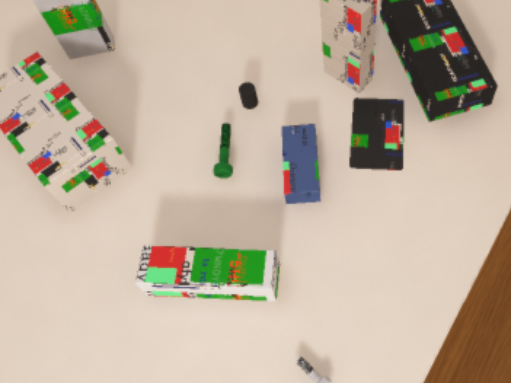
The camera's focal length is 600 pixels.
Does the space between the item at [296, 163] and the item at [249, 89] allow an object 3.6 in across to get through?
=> No.
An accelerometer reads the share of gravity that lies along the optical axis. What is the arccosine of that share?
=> 28°.
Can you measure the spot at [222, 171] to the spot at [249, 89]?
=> 3.7 in.
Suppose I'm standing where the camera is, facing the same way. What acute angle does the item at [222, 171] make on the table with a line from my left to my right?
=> 88°.
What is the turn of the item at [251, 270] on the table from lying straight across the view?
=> 6°.
